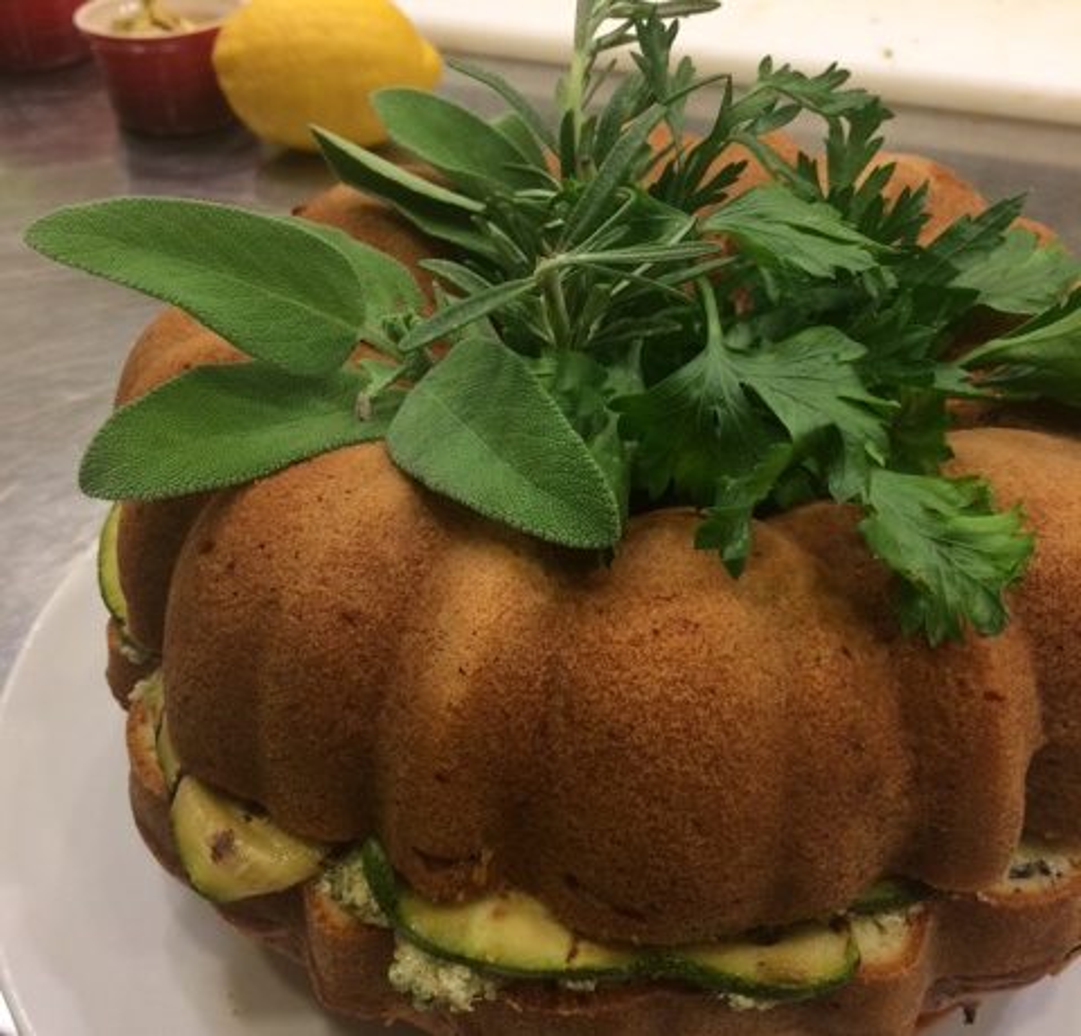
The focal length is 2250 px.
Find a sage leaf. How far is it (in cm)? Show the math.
Pixel: (221, 271)
Endpoints: (46, 217), (361, 325)
Size in pixels = √((361 − 46)² + (325 − 217)²) = 333 px
Real size ≈ 6.3 cm
Depth = focal length × real size / size in pixels = 2250 × 6.3 / 333 = 42.6 cm
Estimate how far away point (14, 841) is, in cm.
51.0
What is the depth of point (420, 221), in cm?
49.6
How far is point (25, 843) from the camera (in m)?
0.511
